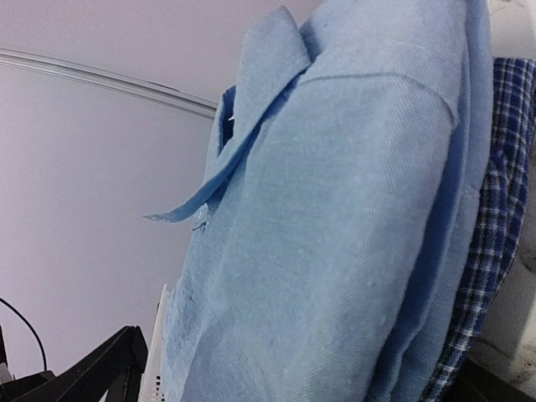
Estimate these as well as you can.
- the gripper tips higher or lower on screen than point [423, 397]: higher
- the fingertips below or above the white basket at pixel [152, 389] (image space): above
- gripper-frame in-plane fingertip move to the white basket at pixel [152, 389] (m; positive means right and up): (-0.140, -0.263)
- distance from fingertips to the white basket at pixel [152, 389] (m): 0.314
